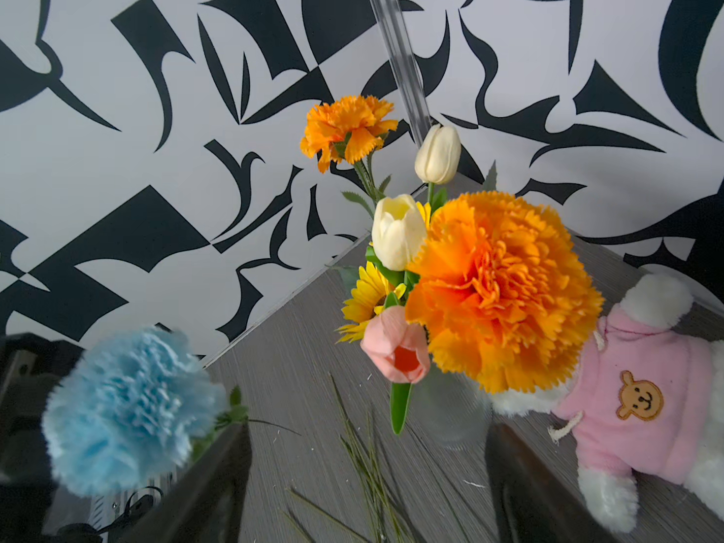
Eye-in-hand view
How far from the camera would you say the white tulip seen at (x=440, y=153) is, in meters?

~0.256 meters.

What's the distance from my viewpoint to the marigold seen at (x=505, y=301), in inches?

~4.6 inches.

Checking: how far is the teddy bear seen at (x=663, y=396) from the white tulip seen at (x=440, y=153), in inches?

~10.6 inches.

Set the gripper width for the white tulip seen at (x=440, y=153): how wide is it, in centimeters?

~3.3 centimeters.

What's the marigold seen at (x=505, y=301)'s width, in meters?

~0.068 meters.

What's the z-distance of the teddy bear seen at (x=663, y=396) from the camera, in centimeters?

~27.9 centimeters.

